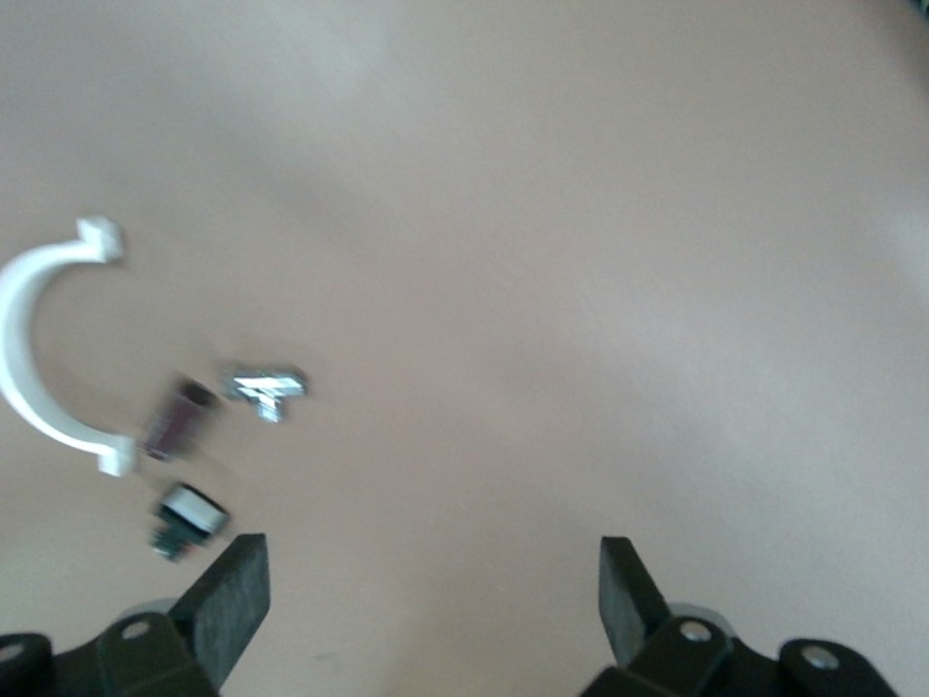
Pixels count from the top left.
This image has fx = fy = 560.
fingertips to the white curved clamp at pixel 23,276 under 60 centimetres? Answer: yes
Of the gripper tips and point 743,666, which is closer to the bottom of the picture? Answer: point 743,666
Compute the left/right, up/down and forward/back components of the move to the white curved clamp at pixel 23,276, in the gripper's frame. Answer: 32.2 centimetres to the left, then 9.8 centimetres up, then 26.0 centimetres forward
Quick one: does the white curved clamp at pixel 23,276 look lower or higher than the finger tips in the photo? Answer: higher
